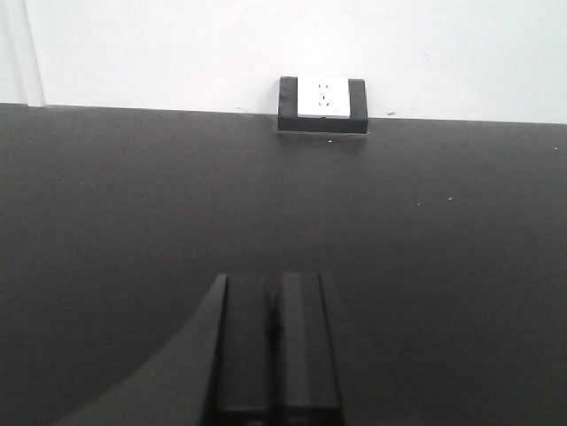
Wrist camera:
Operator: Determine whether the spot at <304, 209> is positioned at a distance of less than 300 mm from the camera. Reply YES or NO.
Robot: NO
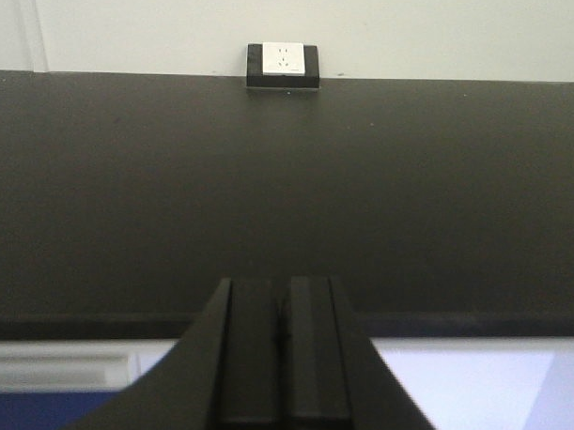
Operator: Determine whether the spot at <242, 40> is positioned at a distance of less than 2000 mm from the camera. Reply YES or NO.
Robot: YES
